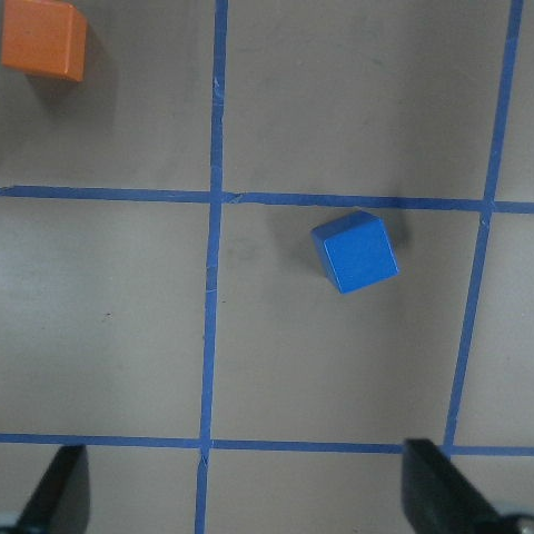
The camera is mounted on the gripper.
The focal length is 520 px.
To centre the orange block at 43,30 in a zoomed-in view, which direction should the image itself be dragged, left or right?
Right.

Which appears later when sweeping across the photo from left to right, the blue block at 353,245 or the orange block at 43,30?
The blue block.

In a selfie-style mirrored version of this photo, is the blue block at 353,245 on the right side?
No.

